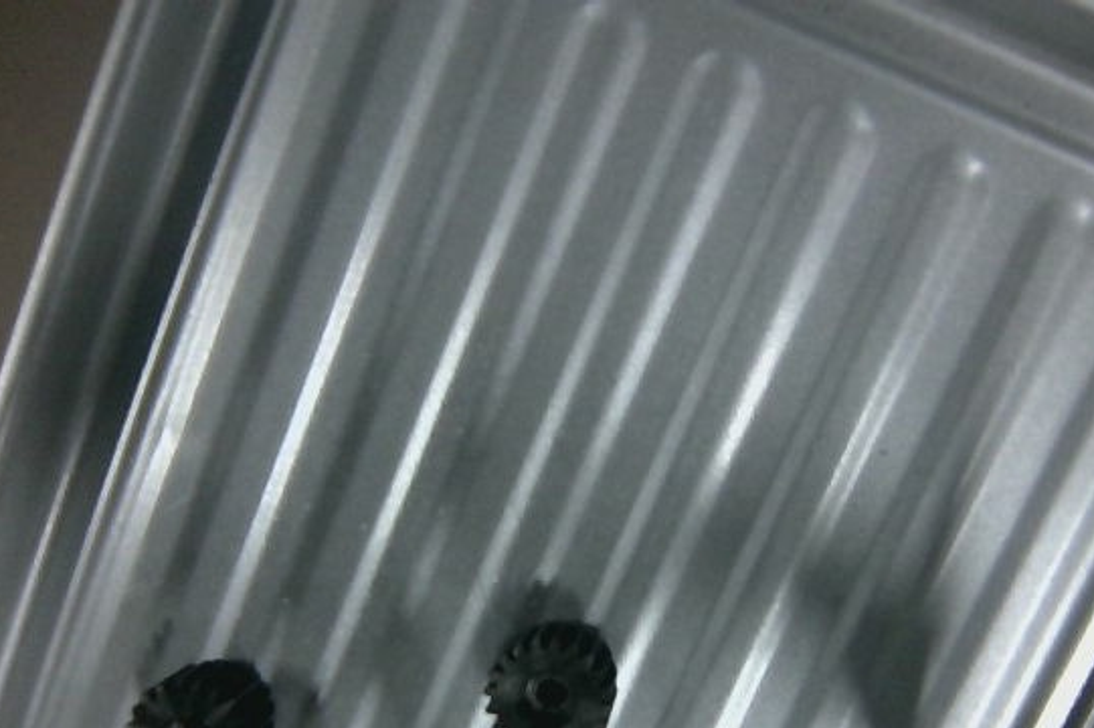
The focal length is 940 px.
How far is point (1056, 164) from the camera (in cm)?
15.2
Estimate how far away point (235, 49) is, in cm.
15.7
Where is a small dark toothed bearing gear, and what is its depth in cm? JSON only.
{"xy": [549, 688], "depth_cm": 15.7}
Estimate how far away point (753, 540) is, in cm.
16.3
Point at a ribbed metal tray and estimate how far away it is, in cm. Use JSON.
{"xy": [805, 344], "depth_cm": 15.8}
